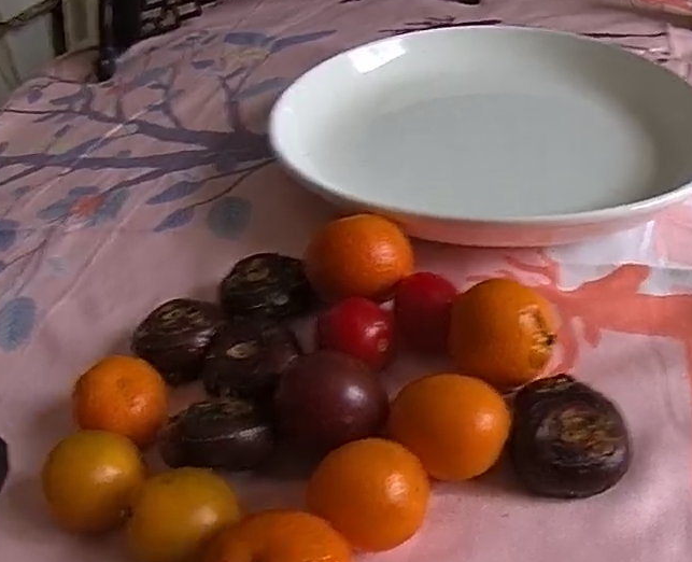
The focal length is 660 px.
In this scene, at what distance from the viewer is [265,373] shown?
0.243 metres

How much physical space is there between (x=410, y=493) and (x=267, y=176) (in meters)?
0.246

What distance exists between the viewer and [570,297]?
10.78 inches

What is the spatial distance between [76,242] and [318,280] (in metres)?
0.182

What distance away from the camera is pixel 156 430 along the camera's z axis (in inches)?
9.44

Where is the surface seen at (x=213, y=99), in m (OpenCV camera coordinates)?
(-0.104, -0.145, 0.504)

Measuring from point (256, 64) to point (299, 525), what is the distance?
1.483 ft

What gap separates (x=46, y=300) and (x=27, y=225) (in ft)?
0.337

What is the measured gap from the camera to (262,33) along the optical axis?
1.967ft

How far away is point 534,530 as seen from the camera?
7.61 inches

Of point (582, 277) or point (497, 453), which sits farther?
point (582, 277)

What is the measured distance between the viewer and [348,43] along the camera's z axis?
1.762 ft

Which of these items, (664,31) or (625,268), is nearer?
(625,268)

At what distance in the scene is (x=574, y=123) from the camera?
0.382 metres

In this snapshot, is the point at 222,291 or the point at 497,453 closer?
the point at 497,453

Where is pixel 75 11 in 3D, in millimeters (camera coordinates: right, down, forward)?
(-681, -714, 1500)

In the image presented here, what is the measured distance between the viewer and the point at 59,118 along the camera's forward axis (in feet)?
1.855
